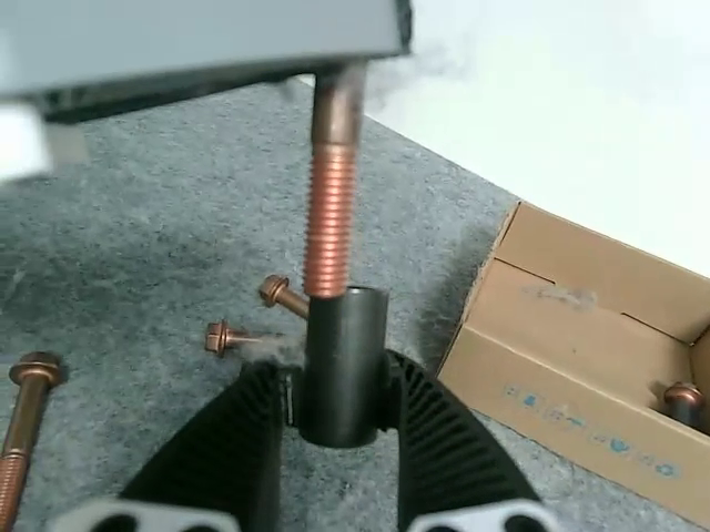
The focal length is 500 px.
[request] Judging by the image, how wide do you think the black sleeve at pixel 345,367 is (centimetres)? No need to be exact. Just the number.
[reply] 2
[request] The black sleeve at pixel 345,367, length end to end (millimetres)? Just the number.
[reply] 32
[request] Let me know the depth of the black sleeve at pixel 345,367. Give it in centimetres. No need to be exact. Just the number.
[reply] 11
